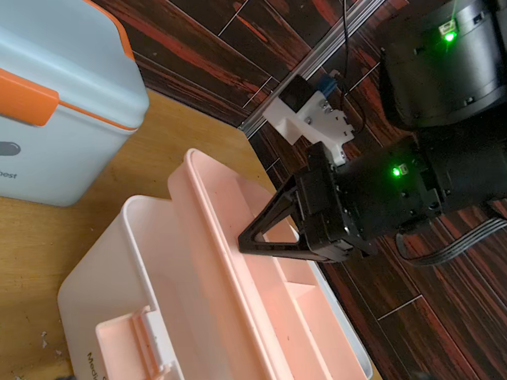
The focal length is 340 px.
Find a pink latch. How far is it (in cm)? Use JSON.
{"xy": [132, 337], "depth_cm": 22.2}
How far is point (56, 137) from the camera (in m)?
0.299
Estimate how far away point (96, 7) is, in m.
0.358
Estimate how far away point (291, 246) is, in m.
0.251
